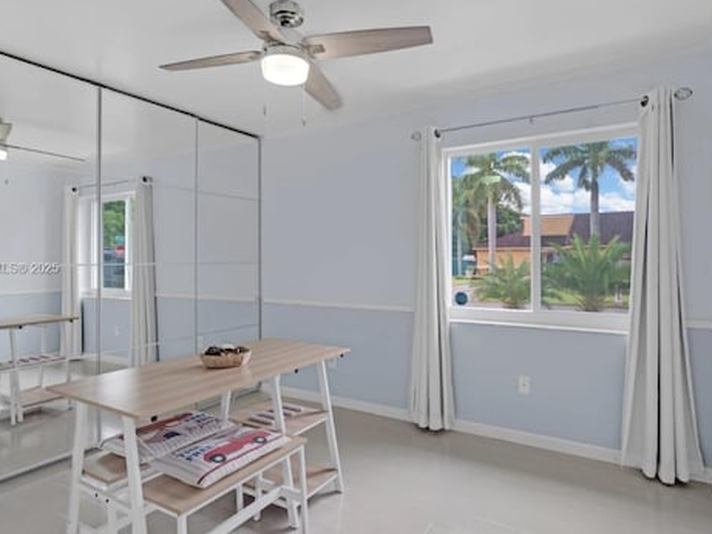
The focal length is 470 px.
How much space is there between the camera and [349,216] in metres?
3.98

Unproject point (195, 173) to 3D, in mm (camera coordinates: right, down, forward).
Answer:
(-1360, -791, 3971)

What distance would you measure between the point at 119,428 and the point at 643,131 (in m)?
4.05

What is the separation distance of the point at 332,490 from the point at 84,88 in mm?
2971

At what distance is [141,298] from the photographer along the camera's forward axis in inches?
146

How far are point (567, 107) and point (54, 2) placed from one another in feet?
9.54

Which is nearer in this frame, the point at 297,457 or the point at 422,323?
the point at 297,457

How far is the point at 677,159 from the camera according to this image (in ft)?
8.67

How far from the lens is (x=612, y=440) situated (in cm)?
288

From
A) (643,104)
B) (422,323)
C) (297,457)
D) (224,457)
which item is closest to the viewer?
(224,457)

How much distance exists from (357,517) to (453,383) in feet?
4.61

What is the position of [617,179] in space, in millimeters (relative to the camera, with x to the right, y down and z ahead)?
(1677, -559, 2964)

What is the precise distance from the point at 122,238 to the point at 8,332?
3.02ft

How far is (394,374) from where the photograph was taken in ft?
12.4

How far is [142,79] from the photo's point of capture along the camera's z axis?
3117mm

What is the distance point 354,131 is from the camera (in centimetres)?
394

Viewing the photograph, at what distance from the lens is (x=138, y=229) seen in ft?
11.8

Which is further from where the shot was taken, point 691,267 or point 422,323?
point 422,323

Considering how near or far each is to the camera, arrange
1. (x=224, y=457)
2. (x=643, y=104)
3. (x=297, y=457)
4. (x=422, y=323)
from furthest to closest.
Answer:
1. (x=422, y=323)
2. (x=643, y=104)
3. (x=297, y=457)
4. (x=224, y=457)

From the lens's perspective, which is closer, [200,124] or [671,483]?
[671,483]

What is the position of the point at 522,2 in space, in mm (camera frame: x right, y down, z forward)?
(787, -1247, 2186)

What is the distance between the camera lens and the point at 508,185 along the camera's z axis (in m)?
3.35

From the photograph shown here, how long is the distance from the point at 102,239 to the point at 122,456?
1.82m
